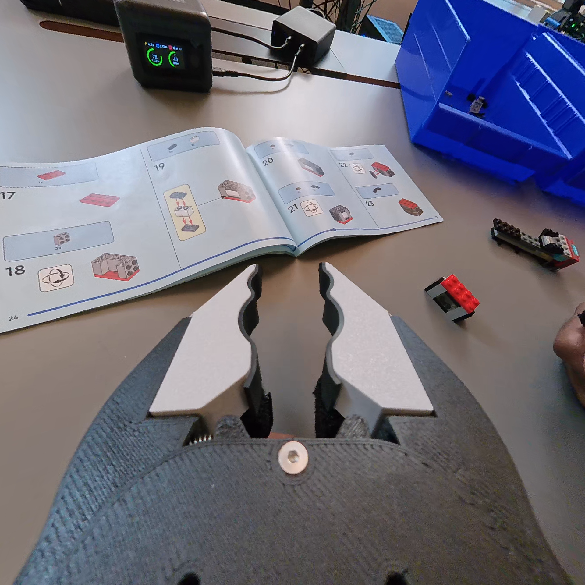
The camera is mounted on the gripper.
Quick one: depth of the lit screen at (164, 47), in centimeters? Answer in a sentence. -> Looking through the camera, the lit screen at (164, 47) is about 22.5 centimeters away.
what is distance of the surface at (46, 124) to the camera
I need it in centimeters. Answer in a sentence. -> The surface at (46, 124) sits 19.6 centimeters from the camera.
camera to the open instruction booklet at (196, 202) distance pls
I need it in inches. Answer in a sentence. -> The z-distance from the camera to the open instruction booklet at (196, 202) is 7.0 inches.
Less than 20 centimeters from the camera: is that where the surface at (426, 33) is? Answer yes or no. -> no
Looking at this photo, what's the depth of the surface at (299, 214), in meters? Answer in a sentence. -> From the lens, the surface at (299, 214) is about 0.206 meters away.
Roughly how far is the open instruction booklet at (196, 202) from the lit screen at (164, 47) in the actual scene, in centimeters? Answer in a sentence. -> Taking depth into account, the open instruction booklet at (196, 202) and the lit screen at (164, 47) are 17.3 centimeters apart.
